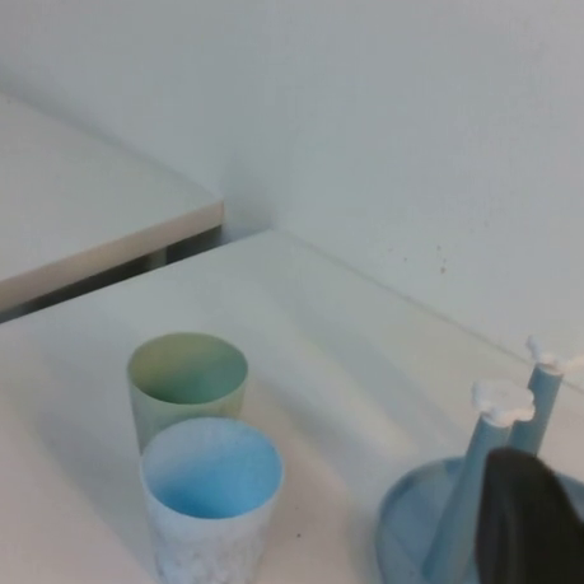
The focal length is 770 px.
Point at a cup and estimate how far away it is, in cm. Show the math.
Location: (183, 374)
Edges: (131, 400), (245, 360)
Size in the image = sqrt((245 - 131)^2 + (400 - 360)^2) = 121 px
Physical size: about 8.0 cm
Depth = focal length * physical size / size in the image = 770 * 8.0 / 121 = 50.9 cm
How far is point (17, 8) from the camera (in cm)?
102.0
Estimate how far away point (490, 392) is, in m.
0.394
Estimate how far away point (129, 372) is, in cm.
47.6
